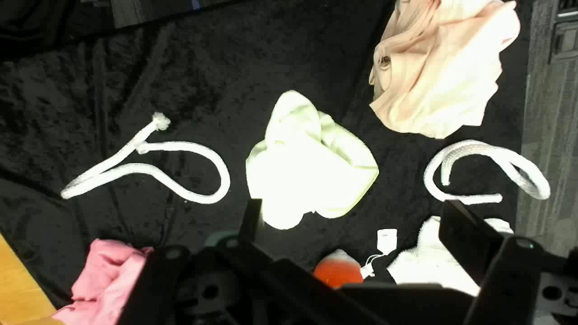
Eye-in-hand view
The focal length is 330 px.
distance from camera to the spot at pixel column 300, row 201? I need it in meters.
Around 0.507 meters.
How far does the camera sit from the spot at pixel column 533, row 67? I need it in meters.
Roughly 1.364 meters.
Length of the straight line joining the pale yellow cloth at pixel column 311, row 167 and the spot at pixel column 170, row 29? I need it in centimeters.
Somewhere around 26.2 centimeters.
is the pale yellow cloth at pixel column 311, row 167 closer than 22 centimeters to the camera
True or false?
False.
